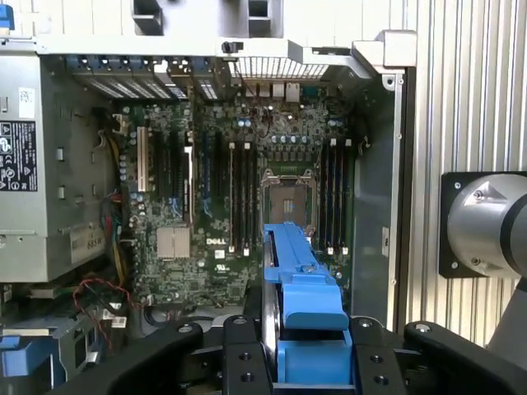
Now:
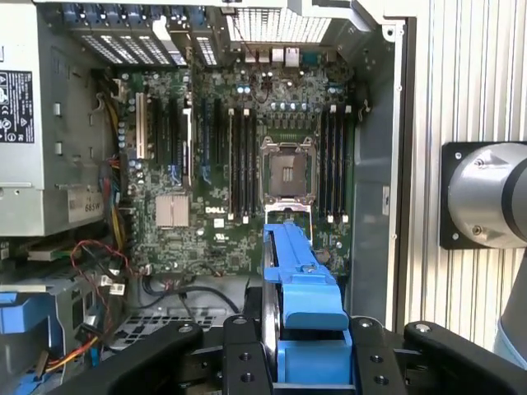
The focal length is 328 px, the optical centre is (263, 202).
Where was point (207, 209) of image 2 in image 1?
[208, 240]
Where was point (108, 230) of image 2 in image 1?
[109, 262]
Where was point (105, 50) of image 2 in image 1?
[107, 88]
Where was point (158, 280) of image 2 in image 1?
[160, 310]
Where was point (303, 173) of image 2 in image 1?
[303, 204]
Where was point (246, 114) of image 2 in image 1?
[247, 148]
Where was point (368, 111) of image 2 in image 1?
[368, 147]
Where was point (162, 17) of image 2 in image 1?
[163, 62]
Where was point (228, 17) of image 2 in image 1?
[229, 63]
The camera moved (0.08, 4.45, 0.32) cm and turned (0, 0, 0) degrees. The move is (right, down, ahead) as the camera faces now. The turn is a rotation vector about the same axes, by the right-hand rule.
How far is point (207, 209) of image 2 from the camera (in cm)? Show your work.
Match in image 1: (208, 240)
Lens distortion: small
Corrected for the turn = (208, 240) rotated by (0, 0, 0) degrees = (208, 240)
Parallax in y = 240 − 209 = 31 px
Pixels from centre = 240 − 202 = 38 px
Depth = (focal length × move down − pixels from centre × move ahead) / parallax = (328 × 4.45 − 38 × 0.32) / 31 = (1459.6 − 12.16) / 31 = 1447.44 / 31 = 46.7 cm
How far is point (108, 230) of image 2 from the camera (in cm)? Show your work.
Match in image 1: (109, 262)
Lens distortion: small
Corrected for the turn = (109, 262) rotated by (0, 0, 0) degrees = (109, 262)
Parallax in y = 262 − 230 = 32 px
Pixels from centre = 262 − 202 = 60 px
Depth = (focal length × move down − pixels from centre × move ahead) / parallax = (328 × 4.45 − 60 × 0.32) / 32 = (1459.6 − 19.2) / 32 = 1440.4 / 32 = 45.0 cm
